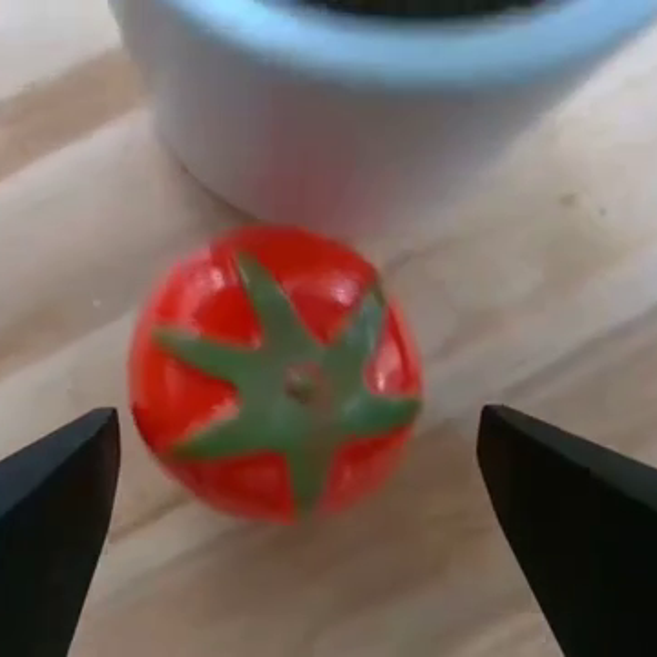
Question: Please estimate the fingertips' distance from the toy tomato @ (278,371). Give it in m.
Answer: 0.021 meters, roughly.

